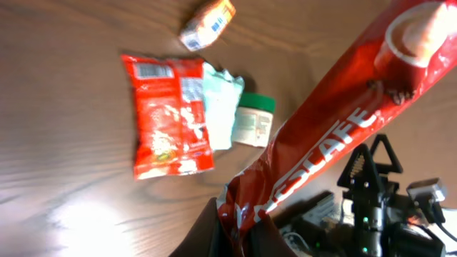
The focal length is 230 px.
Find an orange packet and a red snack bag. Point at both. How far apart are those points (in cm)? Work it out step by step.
Orange packet: at (203, 28), depth ≈ 29.6 cm
Red snack bag: at (173, 153), depth ≈ 31.7 cm
Gap in the image plane ≈ 16.8 cm
Depth gap = 31.7 - 29.6 = 2.1 cm
Straight-line distance = sqrt(gap in the image plane^2 + depth gap^2) = sqrt(16.8^2 + 2.1^2) = 16.9 cm
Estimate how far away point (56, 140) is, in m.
0.253
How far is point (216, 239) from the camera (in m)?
0.067
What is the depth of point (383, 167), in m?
0.430
